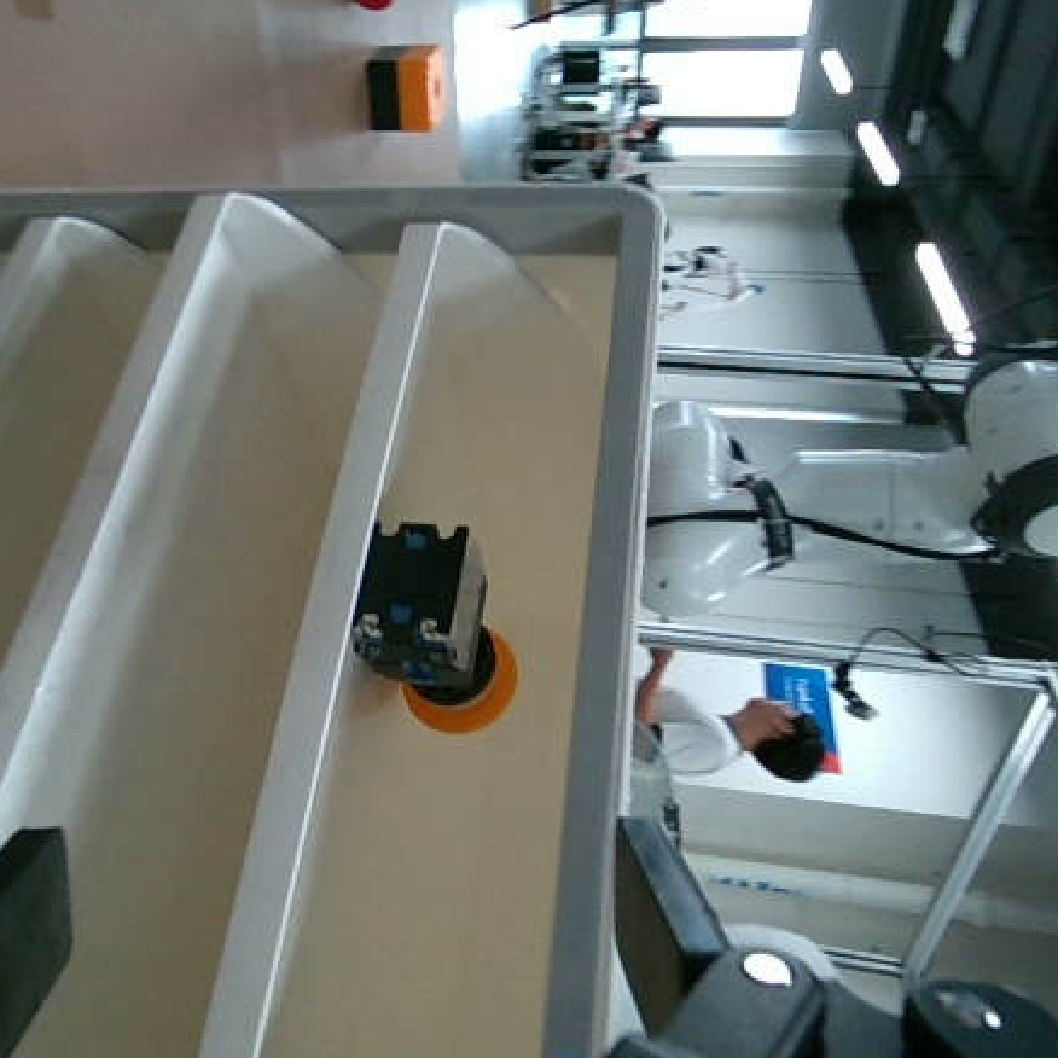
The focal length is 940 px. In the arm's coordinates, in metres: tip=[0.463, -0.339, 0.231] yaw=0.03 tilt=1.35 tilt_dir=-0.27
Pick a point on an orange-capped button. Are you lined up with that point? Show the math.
Orange-capped button: pixel (438, 638)
Going straight down, the gripper lands: left of the image
Gap right in the image ≈ 0.071 m
Gap up in the image ≈ 0.000 m
Image right, in the arm's axes = (cos(yaw), sin(yaw)) = (cos(0.03), sin(0.03)) = (1.000, 0.030)
Image up, in the arm's axes = (-sin(yaw), cos(yaw)) = (-0.030, 1.000)
Move = gap right × image right + gap up × image up = 0.071 × (1.000, 0.030) + 0.000 × (-0.030, 1.000) = (0.071, 0.002) m
New position = tip + move = (0.463, -0.339) + (0.071, 0.002) = (0.534, -0.337) m
Distance to move = √(0.071² + 0.002²) = 0.071 m
Lined up (within 0.02 m)? 0.071 ≥ 0.02, so no
